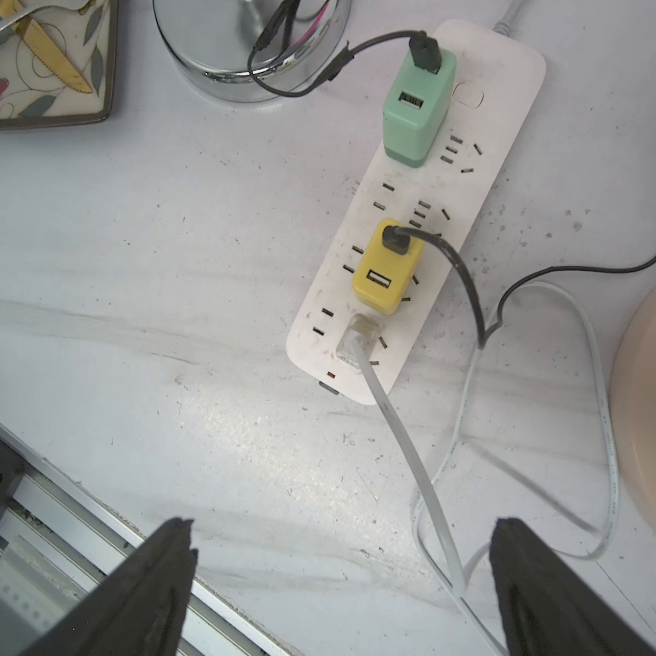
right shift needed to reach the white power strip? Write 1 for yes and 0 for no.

1

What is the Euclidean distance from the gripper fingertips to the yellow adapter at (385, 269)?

12.5 centimeters

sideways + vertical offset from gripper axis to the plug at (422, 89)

3.7 centimeters right, 10.7 centimeters up

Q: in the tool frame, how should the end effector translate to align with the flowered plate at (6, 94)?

29.1 centimeters left, 11.5 centimeters up

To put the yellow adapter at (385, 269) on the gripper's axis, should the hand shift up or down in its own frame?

up

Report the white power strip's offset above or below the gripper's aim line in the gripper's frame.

5.3 centimeters up

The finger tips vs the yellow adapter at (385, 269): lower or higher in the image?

lower

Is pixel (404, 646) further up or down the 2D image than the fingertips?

down

